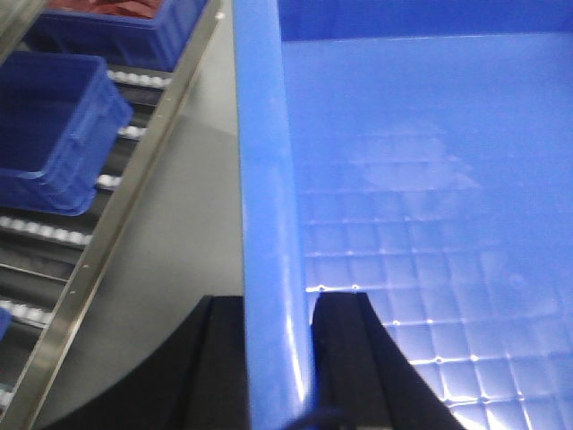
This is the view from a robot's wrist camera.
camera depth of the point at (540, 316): 27.4 cm
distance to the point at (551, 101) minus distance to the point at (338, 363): 25.3 cm
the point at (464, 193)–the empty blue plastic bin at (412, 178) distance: 3.3 cm
